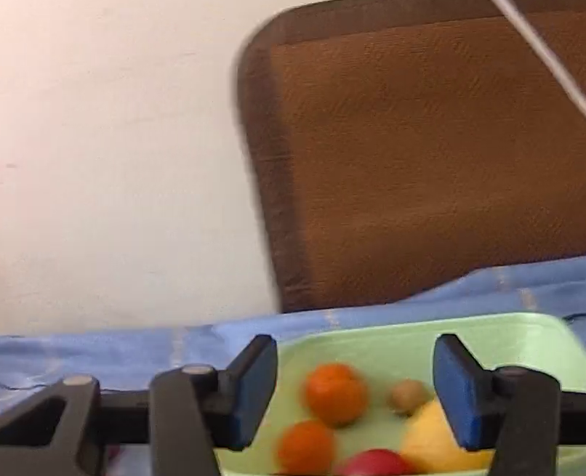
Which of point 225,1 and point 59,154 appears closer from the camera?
point 225,1

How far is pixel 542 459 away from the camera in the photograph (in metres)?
0.063

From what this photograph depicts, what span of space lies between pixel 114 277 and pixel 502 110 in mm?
405

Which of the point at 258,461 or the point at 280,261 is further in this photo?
the point at 280,261

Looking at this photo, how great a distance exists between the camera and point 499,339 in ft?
1.024

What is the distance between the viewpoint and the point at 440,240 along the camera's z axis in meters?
0.454

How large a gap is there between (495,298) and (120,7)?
1.442 feet

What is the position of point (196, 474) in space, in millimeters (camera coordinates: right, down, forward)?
(-13, 30, 65)

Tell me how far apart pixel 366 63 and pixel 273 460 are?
1.036ft

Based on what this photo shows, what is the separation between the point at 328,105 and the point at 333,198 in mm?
79

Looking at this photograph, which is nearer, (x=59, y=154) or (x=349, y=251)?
(x=349, y=251)

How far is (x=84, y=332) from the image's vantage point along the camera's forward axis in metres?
0.558

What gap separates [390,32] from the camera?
1.378ft

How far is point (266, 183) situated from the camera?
471 mm

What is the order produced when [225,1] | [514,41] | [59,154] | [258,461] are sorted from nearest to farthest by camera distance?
[258,461]
[514,41]
[225,1]
[59,154]

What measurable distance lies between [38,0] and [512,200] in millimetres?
520

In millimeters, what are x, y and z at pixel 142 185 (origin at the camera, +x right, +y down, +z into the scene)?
(-147, -50, 514)

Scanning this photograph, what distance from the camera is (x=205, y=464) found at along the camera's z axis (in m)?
0.067

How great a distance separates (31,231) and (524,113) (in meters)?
0.508

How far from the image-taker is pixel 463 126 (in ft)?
1.413

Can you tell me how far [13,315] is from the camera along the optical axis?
1.878ft

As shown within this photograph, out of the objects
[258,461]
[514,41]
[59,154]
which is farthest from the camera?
[59,154]

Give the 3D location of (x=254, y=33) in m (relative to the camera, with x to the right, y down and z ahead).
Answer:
(-0.036, -0.176, 0.444)
